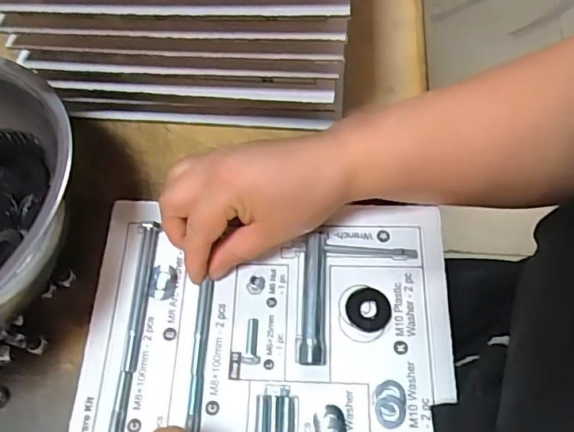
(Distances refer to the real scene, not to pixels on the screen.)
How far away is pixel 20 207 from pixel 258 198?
188mm

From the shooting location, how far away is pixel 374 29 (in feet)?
1.589

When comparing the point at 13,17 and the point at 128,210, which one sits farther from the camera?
the point at 128,210

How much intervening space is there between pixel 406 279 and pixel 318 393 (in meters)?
0.097

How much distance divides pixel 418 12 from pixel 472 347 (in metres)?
0.308

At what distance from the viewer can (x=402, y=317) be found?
13.95 inches

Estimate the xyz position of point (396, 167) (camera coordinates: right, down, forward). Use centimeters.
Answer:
(6.9, -3.0, 33.6)

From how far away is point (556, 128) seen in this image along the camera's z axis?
326 millimetres

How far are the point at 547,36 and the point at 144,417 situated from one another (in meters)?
1.518

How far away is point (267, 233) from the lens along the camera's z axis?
345 mm

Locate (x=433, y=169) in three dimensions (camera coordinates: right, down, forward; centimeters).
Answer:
(9.2, -2.9, 33.7)

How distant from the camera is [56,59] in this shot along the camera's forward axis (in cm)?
38.4

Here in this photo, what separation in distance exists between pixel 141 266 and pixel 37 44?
17.1 cm

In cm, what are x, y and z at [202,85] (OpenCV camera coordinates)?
(-6.3, -9.7, 39.4)

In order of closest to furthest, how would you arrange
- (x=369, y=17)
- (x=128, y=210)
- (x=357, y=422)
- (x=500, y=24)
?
(x=357, y=422) < (x=128, y=210) < (x=369, y=17) < (x=500, y=24)

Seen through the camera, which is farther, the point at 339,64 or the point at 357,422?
the point at 339,64

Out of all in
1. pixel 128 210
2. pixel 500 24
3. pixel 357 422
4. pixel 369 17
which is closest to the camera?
pixel 357 422

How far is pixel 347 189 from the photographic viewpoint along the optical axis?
342 millimetres

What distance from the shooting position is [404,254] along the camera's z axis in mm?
371

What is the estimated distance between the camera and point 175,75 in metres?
0.387

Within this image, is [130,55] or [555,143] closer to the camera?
[555,143]

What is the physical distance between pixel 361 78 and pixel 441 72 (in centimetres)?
103.6

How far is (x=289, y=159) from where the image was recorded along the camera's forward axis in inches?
13.00
